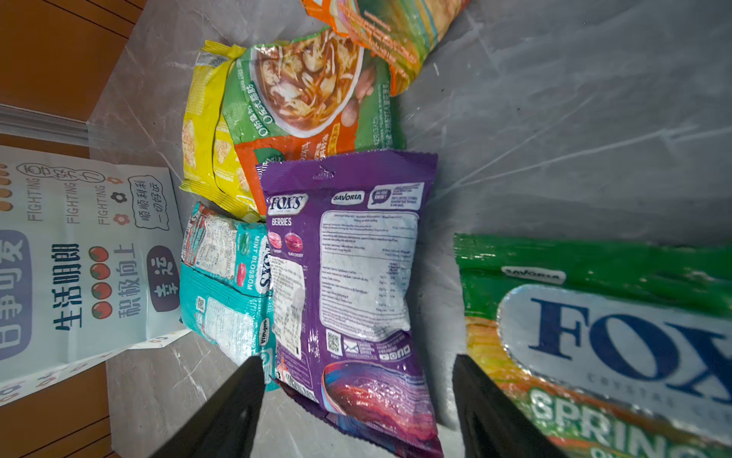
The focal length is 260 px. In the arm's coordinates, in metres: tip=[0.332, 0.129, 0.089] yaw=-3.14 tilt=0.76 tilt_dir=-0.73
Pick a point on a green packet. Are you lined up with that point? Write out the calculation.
Green packet: at (598, 325)
Going straight down, the gripper lands at: (405, 328)
Offset right in the image ≈ 0.074 m
Offset up in the image ≈ 0.014 m
Image right, in the arm's axes = (cos(yaw), sin(yaw)) = (cos(-3.14), sin(-3.14)) = (-1.000, -0.002)
Image up, in the arm's axes = (-sin(yaw), cos(yaw)) = (0.002, -1.000)
Move = offset right * image right + offset up * image up = 0.074 * (-1.000, -0.002) + 0.014 * (0.002, -1.000) = (-0.074, -0.014) m
New position = tip + move = (0.332, 0.129) + (-0.074, -0.014) = (0.258, 0.115) m
Length of the move = sqrt((-0.074)^2 + (-0.014)^2) = 0.075 m
Lined up (within 0.02 m)? 0.075 >= 0.02, so no
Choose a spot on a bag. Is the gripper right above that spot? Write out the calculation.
Bag: at (90, 233)
Going straight down, the gripper lands at: (405, 328)
Offset right in the image ≈ -0.298 m
Offset up in the image ≈ 0.042 m
Image right, in the arm's axes = (cos(yaw), sin(yaw)) = (cos(-3.14), sin(-3.14)) = (-1.000, -0.002)
Image up, in the arm's axes = (-sin(yaw), cos(yaw)) = (0.002, -1.000)
Move = offset right * image right + offset up * image up = -0.298 * (-1.000, -0.002) + 0.042 * (0.002, -1.000) = (0.298, -0.041) m
New position = tip + move = (0.332, 0.129) + (0.298, -0.041) = (0.630, 0.088) m
Length of the move = sqrt(0.298^2 + (-0.041)^2) = 0.301 m
Lined up (within 0.02 m)? 0.301 >= 0.02, so no
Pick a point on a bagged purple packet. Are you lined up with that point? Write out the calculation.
Bagged purple packet: at (344, 204)
Going straight down, the gripper lands at: (405, 328)
Offset right in the image ≈ -0.036 m
Offset up in the image ≈ 0.060 m
Image right, in the arm's axes = (cos(yaw), sin(yaw)) = (cos(-3.14), sin(-3.14)) = (-1.000, -0.002)
Image up, in the arm's axes = (-sin(yaw), cos(yaw)) = (0.002, -1.000)
Move = offset right * image right + offset up * image up = -0.036 * (-1.000, -0.002) + 0.060 * (0.002, -1.000) = (0.036, -0.060) m
New position = tip + move = (0.332, 0.129) + (0.036, -0.060) = (0.368, 0.069) m
Length of the move = sqrt(0.036^2 + (-0.060)^2) = 0.070 m
Lined up (within 0.02 m)? 0.070 >= 0.02, so no
